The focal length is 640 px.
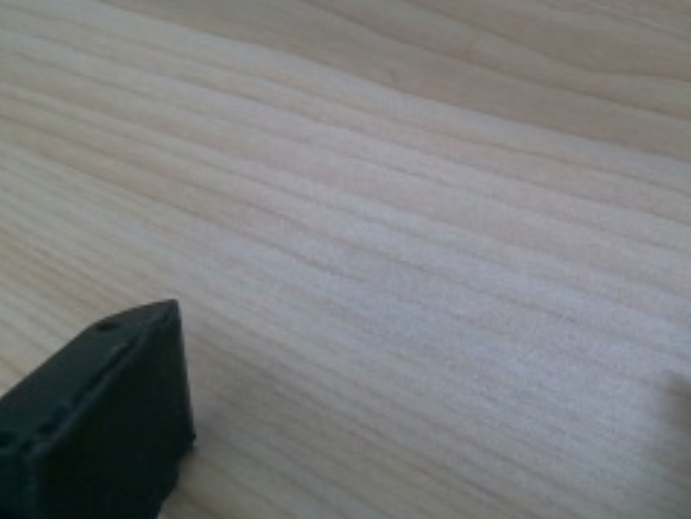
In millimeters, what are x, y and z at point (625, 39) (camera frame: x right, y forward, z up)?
(63, 138, 49)

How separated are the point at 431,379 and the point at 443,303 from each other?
14mm

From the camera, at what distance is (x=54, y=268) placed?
0.120 meters

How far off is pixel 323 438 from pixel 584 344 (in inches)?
1.81

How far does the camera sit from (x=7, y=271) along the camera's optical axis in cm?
12.0

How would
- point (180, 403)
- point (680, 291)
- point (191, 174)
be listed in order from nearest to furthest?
point (180, 403)
point (680, 291)
point (191, 174)

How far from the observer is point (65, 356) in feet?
0.238

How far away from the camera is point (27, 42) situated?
5.91 inches

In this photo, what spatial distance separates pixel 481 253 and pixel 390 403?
3.2 centimetres

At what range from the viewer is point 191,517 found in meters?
0.096

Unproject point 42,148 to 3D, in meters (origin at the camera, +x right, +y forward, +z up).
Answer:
(-0.060, 0.134, 0.022)

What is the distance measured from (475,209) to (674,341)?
42 millimetres

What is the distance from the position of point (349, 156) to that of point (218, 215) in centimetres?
2.8

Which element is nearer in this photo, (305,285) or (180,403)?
(180,403)

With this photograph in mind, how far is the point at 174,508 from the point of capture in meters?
0.097

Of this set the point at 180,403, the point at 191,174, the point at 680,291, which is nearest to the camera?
the point at 180,403

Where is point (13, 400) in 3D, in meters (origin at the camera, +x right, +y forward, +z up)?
(-0.032, 0.065, -0.014)

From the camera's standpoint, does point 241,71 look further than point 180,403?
Yes

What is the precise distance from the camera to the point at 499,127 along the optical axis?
0.421 feet

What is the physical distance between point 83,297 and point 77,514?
60mm

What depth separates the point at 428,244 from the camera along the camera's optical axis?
0.116 meters

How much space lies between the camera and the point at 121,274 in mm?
118

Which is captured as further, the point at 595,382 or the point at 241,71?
the point at 241,71
